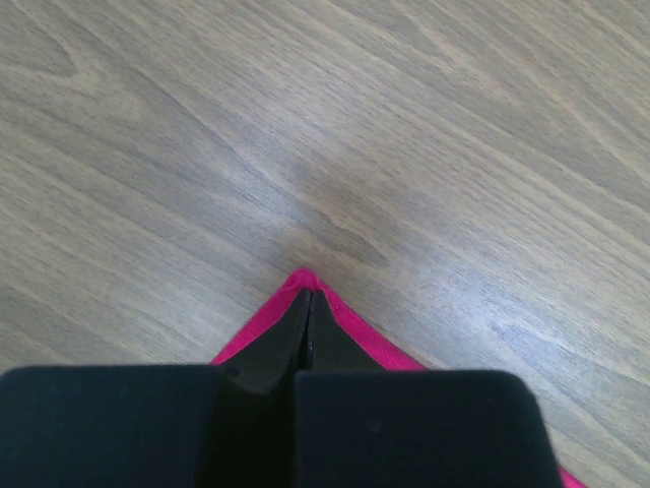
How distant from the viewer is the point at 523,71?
143 millimetres

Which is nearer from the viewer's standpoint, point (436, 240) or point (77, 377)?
point (77, 377)

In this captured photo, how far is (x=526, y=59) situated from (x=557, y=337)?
107mm

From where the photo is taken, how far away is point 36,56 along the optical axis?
0.473 feet

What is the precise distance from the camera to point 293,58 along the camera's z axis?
0.14 meters

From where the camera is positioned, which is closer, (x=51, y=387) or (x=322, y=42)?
(x=51, y=387)

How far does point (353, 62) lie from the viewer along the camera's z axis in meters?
0.14

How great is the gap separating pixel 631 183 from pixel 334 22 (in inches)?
4.95

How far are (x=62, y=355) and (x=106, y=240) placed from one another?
52 millimetres

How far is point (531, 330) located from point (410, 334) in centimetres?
4.8

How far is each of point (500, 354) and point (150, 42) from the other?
178mm

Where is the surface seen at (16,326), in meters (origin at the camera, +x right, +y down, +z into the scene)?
(-0.126, 0.031, 0.159)

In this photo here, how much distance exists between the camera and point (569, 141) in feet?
0.48

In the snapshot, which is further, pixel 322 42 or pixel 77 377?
pixel 322 42

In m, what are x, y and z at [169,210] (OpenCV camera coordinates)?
(-0.061, -0.015, 0.152)

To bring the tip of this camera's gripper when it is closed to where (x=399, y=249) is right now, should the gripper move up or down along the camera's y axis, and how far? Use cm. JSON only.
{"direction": "up", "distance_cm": 1.8}

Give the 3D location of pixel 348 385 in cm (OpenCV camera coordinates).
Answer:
(0.2, 1.1, 3.2)

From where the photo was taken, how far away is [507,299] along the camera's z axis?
0.15m

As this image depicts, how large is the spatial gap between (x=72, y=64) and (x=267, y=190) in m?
0.09

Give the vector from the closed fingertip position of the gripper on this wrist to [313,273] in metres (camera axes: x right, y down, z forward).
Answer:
(0.001, -0.009, 0.005)

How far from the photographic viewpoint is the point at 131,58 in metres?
0.14

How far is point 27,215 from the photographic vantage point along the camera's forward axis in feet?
0.50

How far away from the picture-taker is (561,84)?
144mm

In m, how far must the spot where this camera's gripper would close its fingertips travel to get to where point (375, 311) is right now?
0.03

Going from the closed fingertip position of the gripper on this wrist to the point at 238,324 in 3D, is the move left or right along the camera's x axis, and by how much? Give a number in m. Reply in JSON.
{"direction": "left", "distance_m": 0.029}
